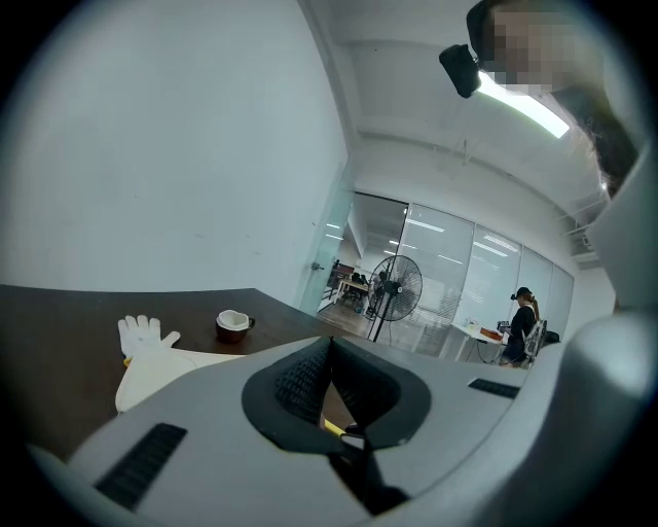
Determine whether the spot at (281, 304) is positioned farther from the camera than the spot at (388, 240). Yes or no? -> no
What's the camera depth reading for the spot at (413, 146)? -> About 235 cm from the camera.
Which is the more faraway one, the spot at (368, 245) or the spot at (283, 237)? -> The spot at (368, 245) is the farther one.
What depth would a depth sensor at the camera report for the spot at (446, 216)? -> The depth is 223 cm.
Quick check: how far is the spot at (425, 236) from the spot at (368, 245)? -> It comes to 103 cm.
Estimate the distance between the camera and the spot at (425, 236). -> Maybe 233 cm.
